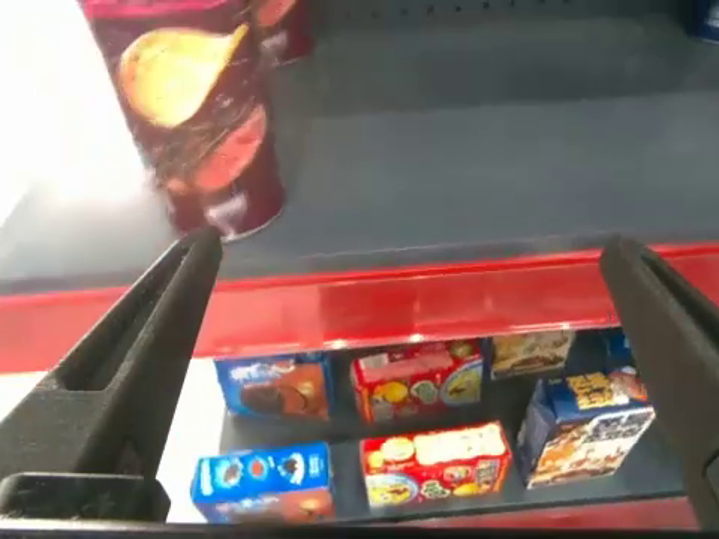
Input: Please tell me the depth of the point at column 709, row 83 as seen from the camera.
[A] 337 millimeters [B] 567 millimeters [C] 1604 millimeters [D] 953 millimeters
Output: A
Input: Find the distance between the point at column 256, row 134 and the camera.
[A] 221 millimeters [B] 124 millimeters [C] 70 millimeters
Output: A
Input: Checking: how far is the point at column 646, row 475 from my camera right now?
[A] 244 millimeters [B] 1108 millimeters [C] 520 millimeters
Output: C
Input: I'm trying to figure out if the point at column 646, row 466 or the point at column 466, row 120 is closer to the camera. Which?
[A] the point at column 466, row 120 [B] the point at column 646, row 466
Output: A
